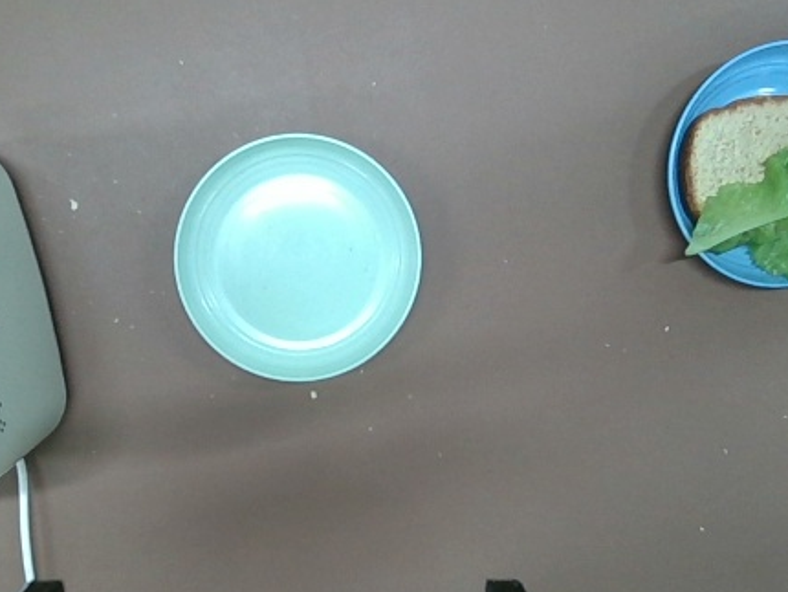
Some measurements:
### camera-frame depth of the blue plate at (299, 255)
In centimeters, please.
Roughly 58.8 centimeters from the viewpoint.

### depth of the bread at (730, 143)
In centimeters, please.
Roughly 57.8 centimeters from the viewpoint.

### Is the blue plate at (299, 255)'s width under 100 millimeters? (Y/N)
N

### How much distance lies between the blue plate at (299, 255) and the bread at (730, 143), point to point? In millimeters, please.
Around 365 millimeters, point to point.

